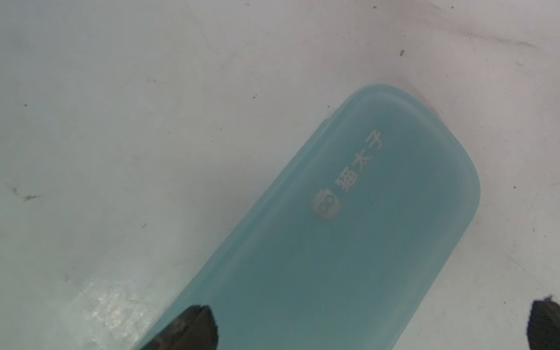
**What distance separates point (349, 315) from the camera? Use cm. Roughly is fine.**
13 cm

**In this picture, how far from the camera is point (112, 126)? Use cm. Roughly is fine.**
14 cm

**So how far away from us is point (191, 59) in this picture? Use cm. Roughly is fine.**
14 cm

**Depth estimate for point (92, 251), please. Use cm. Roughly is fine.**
14 cm

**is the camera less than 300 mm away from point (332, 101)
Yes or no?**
yes

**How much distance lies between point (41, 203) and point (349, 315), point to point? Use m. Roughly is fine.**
0.11 m

